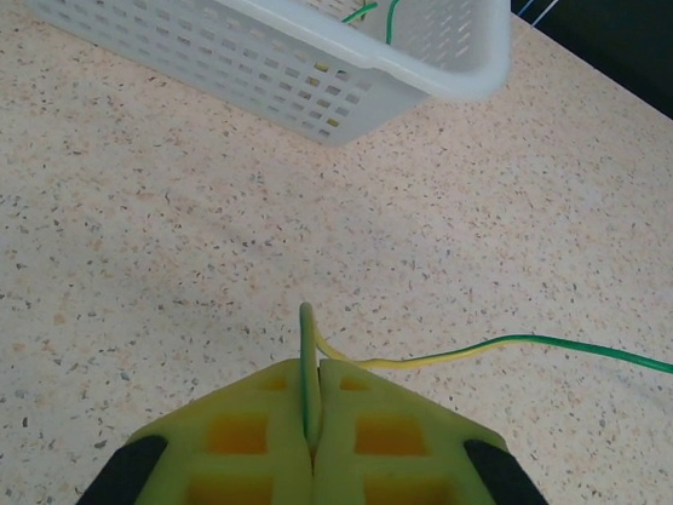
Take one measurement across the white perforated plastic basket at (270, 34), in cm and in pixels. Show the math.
Physical size ~ 22.1 cm
Endpoints: (75, 34), (508, 34)
Size in the image = 508 - 75 = 433 px
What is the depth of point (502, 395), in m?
0.254
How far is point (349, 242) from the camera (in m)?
0.263
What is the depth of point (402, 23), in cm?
31.0
